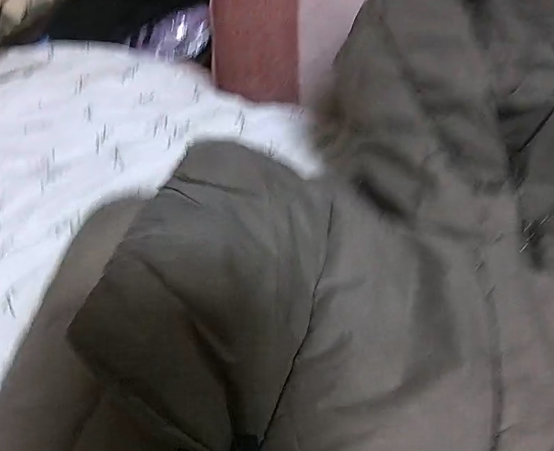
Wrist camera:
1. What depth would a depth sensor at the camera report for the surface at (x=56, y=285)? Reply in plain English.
Estimated at 17.5 cm.
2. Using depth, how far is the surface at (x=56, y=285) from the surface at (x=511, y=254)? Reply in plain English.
24.9 cm or so.
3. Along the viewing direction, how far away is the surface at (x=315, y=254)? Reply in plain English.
Roughly 17.3 cm.
